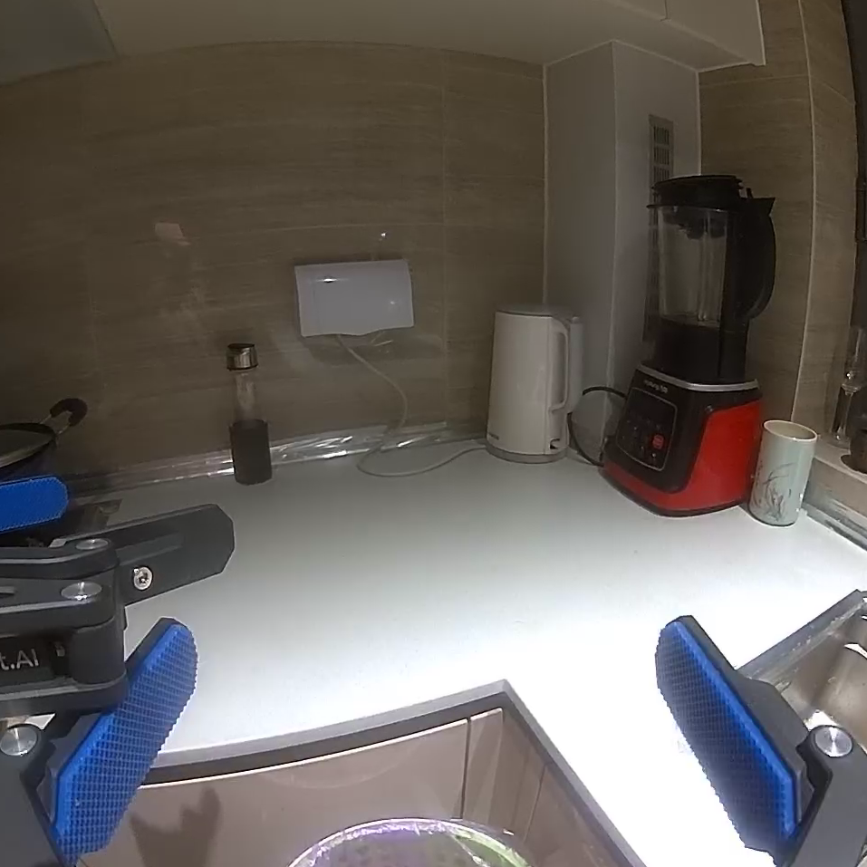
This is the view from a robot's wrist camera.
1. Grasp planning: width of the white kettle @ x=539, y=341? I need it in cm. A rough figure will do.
15
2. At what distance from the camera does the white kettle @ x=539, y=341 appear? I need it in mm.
857
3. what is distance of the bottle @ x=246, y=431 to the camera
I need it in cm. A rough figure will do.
84
